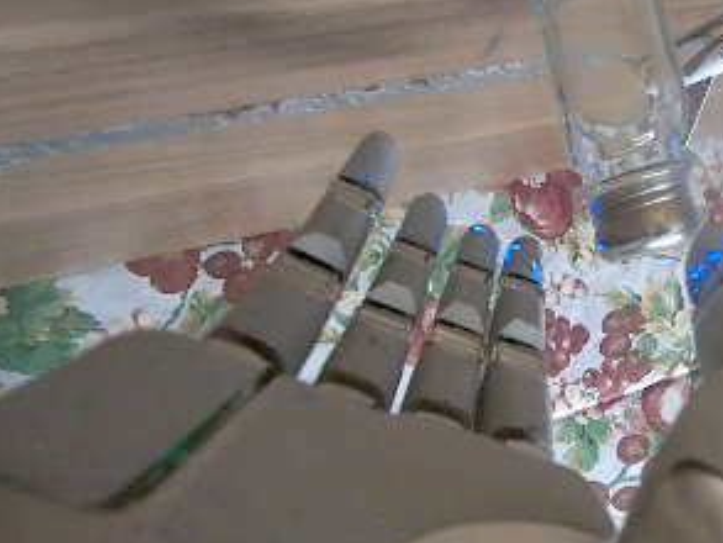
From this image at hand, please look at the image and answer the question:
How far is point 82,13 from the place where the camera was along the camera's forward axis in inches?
7.04

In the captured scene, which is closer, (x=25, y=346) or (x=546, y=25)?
(x=546, y=25)

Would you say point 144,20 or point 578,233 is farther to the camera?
point 578,233

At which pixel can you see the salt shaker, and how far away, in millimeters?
(608,72), 152 millimeters

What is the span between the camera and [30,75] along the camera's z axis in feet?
0.684

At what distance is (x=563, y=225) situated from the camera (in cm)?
52.1

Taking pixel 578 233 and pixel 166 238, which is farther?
pixel 578 233

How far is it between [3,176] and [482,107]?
0.220 meters

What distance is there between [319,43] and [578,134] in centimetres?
10.1

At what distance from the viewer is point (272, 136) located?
0.297 m

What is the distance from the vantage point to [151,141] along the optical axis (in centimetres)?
27.8

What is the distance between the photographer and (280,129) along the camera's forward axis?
288 mm

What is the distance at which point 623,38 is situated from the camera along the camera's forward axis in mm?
149

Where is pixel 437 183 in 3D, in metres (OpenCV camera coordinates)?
(0.068, -0.069, 0.472)

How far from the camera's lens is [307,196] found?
42.6 centimetres

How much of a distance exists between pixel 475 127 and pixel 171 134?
0.166 metres

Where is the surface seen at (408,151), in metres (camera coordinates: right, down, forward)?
(0.033, -0.072, 0.366)

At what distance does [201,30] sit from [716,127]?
1.636 ft
